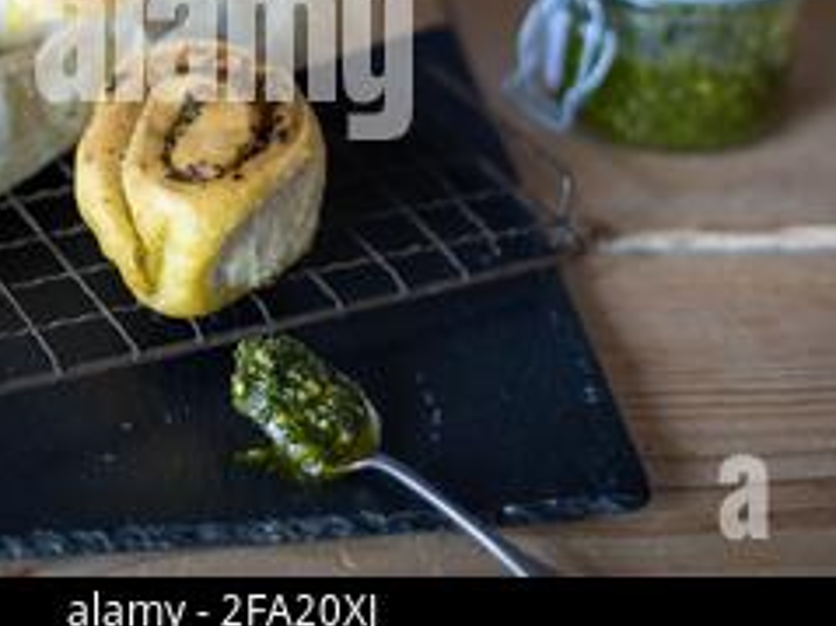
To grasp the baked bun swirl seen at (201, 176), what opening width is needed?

About 7.3 cm, judging by the image.

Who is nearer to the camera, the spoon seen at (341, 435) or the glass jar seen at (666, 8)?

The spoon is closer to the camera.

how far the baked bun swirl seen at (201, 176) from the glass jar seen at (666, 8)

Estimated: 17.4 cm.

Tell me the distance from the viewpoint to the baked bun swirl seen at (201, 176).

It's about 74.2 cm away.

